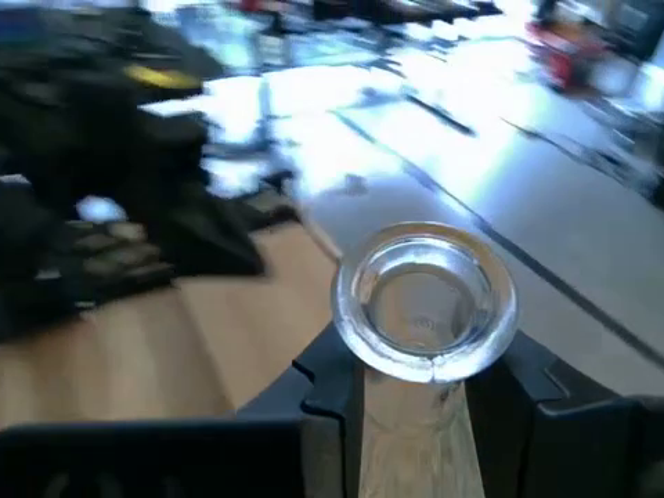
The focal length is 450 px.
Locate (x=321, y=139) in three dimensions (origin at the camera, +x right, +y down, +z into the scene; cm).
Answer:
(-6.3, -74.2, 304.0)

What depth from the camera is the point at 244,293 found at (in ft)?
1.899

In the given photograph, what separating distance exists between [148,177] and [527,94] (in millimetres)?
4047

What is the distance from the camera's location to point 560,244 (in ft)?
7.100

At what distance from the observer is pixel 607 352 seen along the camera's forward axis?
163.3 cm

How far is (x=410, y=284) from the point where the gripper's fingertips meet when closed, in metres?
0.029

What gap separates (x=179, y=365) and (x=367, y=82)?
3.440 m

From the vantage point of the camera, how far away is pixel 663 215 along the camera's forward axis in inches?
94.66

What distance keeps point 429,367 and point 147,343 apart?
565 mm

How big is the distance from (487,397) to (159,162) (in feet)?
1.078

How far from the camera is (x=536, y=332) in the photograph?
1.711 metres

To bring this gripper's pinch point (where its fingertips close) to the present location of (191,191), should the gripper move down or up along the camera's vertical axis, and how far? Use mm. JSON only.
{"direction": "up", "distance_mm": 63}

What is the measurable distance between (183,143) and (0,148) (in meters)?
0.249

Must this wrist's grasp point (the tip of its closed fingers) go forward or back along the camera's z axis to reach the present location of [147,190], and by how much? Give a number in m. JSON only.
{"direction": "forward", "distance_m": 0.254}

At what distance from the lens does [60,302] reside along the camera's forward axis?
590 mm

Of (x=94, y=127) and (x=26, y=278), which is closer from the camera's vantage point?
(x=94, y=127)

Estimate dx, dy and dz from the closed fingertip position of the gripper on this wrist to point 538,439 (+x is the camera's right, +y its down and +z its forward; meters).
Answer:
(0.009, 0.007, -0.050)

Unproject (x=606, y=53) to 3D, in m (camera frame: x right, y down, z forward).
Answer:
(2.407, -1.719, 3.715)

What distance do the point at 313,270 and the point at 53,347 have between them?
1.078 feet

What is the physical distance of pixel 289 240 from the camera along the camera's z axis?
666 millimetres

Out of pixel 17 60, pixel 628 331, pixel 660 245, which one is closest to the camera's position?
pixel 17 60

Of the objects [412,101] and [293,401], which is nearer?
[293,401]

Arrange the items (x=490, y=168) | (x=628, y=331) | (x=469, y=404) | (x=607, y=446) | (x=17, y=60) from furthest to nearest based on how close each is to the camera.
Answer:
(x=490, y=168) → (x=628, y=331) → (x=17, y=60) → (x=469, y=404) → (x=607, y=446)

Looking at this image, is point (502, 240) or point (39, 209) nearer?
point (39, 209)

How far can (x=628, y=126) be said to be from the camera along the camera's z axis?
3155 mm

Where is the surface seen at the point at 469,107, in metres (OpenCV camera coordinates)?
(1.097, -1.126, 3.475)

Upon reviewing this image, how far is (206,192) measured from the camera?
0.361 metres
